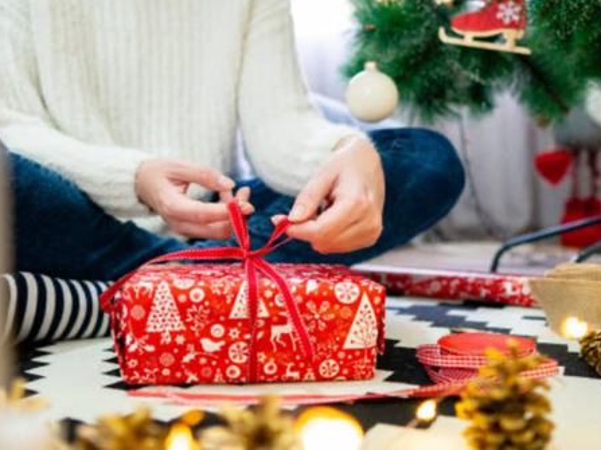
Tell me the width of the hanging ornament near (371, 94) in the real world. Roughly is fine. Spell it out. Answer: Seven centimetres
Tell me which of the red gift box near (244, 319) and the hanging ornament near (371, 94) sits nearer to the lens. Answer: The red gift box
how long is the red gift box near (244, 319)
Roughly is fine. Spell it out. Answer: Twenty-five centimetres
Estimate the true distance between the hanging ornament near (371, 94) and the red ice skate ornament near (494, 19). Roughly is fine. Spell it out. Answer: Twenty-two centimetres
